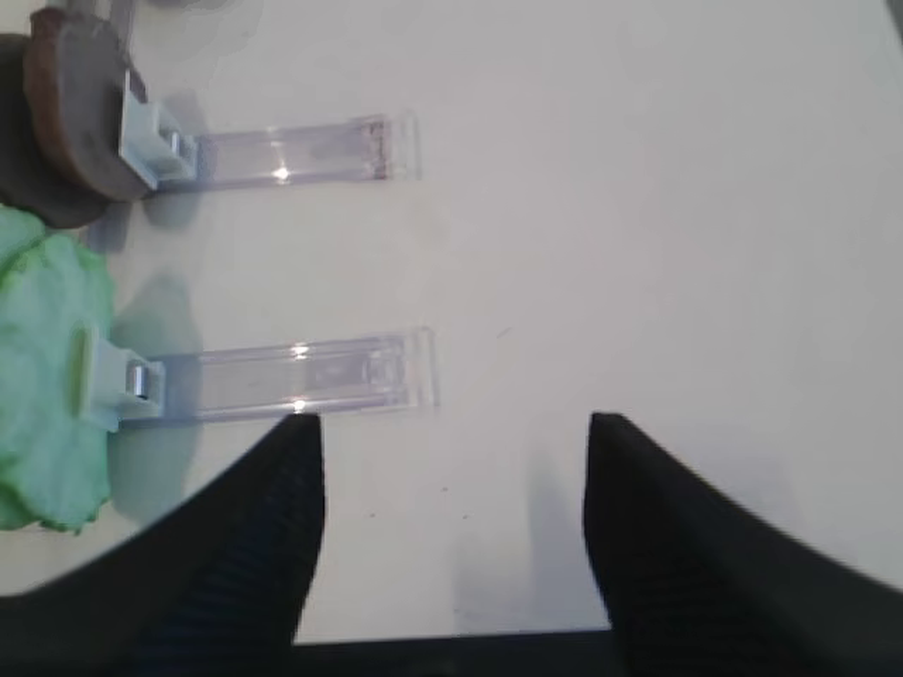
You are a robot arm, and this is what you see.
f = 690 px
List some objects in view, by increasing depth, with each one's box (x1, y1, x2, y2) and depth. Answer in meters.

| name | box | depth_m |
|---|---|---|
| green lettuce | [0, 234, 113, 530] | 0.255 |
| white plastic clip | [78, 327, 165, 432] | 0.290 |
| brown round patty | [24, 8, 150, 202] | 0.296 |
| brown round patty | [0, 34, 109, 228] | 0.308 |
| clear plastic rail | [121, 329, 437, 427] | 0.329 |
| white plastic clip | [119, 72, 198, 190] | 0.333 |
| clear plastic rail | [159, 114, 419, 192] | 0.373 |

